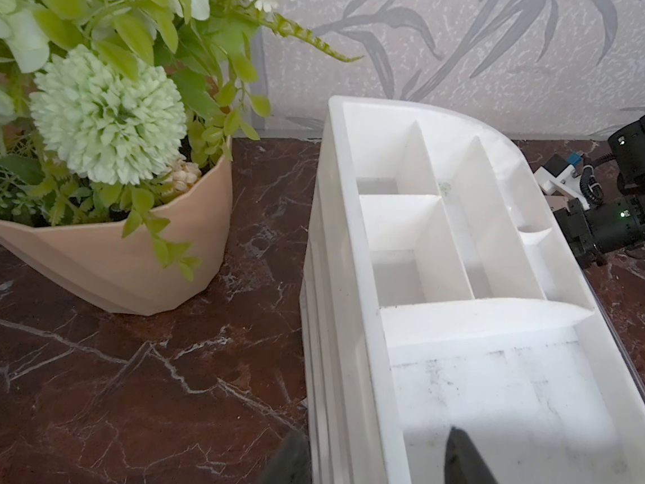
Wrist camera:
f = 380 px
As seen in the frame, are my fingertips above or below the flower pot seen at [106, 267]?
The fingertips appear below the flower pot seen at [106, 267] in the frame.
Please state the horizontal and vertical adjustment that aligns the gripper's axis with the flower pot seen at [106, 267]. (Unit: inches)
The gripper should go 7.9 in left and 2.3 in down.
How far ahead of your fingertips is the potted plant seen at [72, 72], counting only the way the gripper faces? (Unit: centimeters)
The potted plant seen at [72, 72]: 11.9 cm.
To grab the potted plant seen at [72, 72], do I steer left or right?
The potted plant seen at [72, 72]? left.
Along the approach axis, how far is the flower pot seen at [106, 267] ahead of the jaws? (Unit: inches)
That'd be 7.1 in.
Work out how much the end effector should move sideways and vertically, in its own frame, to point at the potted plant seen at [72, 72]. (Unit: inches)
You'd move 5.3 in left and 2.9 in up.
